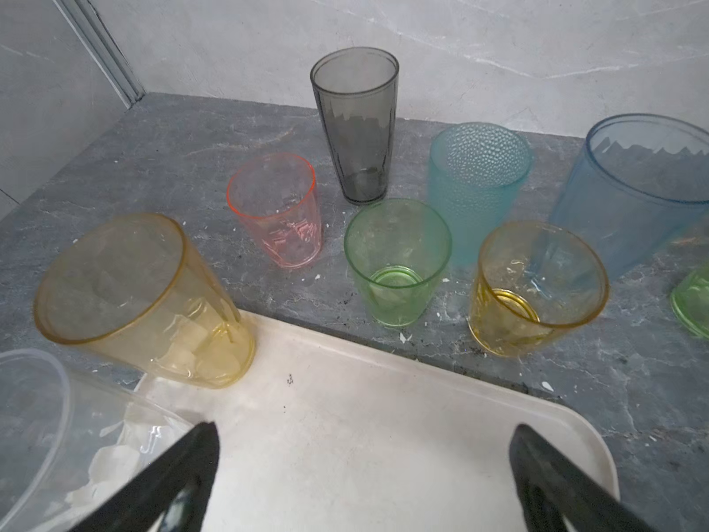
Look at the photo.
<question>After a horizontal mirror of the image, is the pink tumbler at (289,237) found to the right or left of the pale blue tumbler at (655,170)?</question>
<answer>Right.</answer>
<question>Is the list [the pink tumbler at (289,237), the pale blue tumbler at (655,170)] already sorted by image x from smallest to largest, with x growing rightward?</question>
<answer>Yes.</answer>
